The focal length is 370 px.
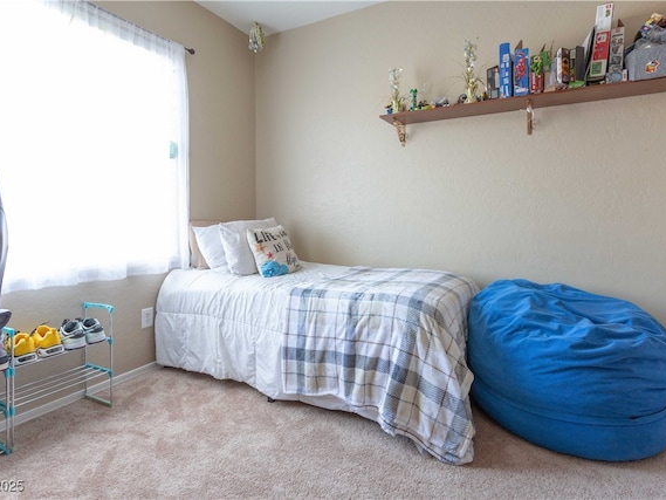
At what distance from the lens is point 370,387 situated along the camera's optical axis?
5.53ft

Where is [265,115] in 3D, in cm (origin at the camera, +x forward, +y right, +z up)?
(324, -60, 118)

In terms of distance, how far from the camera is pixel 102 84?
2041 millimetres

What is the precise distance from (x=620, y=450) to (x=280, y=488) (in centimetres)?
133

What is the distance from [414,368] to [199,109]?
2.33 meters

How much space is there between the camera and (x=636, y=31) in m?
2.03

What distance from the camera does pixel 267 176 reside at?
128 inches

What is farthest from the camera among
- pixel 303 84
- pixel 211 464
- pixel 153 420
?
pixel 303 84

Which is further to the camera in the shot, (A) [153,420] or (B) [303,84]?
(B) [303,84]

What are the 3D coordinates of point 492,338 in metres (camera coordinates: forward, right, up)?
(1.72, 0.74, -0.42)

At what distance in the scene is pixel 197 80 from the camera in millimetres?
2680

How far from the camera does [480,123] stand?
2.44 m

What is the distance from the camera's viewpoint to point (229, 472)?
144cm

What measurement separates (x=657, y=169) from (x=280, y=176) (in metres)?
2.54

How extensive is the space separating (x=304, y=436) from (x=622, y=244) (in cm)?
204

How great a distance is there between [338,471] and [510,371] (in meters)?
0.85

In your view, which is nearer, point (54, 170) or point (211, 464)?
point (211, 464)

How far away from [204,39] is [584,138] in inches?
104

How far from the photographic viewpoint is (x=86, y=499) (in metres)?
1.29

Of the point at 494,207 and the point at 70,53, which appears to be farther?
the point at 494,207

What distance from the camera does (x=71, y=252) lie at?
75.8 inches

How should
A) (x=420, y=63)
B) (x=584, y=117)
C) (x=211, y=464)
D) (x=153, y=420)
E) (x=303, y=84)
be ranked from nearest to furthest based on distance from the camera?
(x=211, y=464) < (x=153, y=420) < (x=584, y=117) < (x=420, y=63) < (x=303, y=84)

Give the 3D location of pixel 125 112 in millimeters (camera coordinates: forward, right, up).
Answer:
(2158, -1213, 802)
